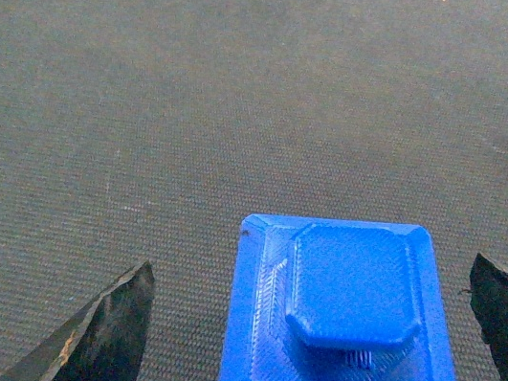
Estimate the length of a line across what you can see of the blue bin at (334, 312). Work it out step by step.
True size ≈ 4.1 cm
Opposite edges: (230, 312), (443, 312)
Size in the image = 443 − 230 = 213 px
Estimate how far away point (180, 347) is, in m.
0.141
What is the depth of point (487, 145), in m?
0.205
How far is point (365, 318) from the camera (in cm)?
6.4
